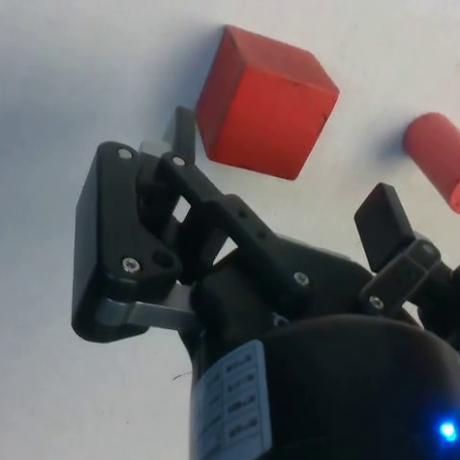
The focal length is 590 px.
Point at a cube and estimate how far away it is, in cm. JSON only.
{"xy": [265, 102], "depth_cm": 26.7}
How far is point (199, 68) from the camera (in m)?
0.306
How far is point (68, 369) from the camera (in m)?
0.438
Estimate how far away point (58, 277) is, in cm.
38.1
